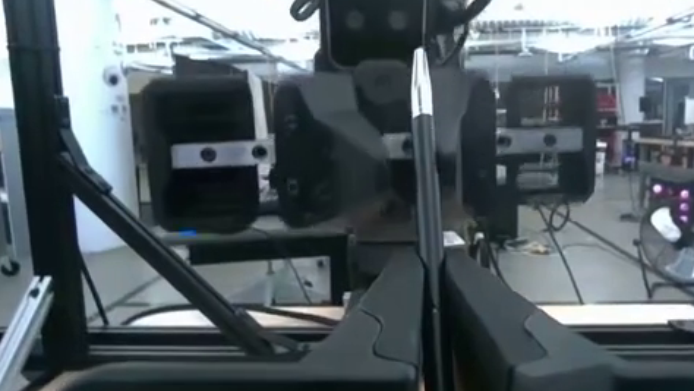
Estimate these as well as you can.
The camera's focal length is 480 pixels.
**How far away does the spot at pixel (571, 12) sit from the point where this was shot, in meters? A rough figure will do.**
4.53 m

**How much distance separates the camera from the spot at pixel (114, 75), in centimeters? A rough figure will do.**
422 cm

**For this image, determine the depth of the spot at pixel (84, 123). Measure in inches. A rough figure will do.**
152 in

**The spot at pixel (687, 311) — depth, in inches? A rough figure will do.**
23 in

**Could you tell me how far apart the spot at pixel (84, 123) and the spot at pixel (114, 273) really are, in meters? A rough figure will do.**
1.25 m

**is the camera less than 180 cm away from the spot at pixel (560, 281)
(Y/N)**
N

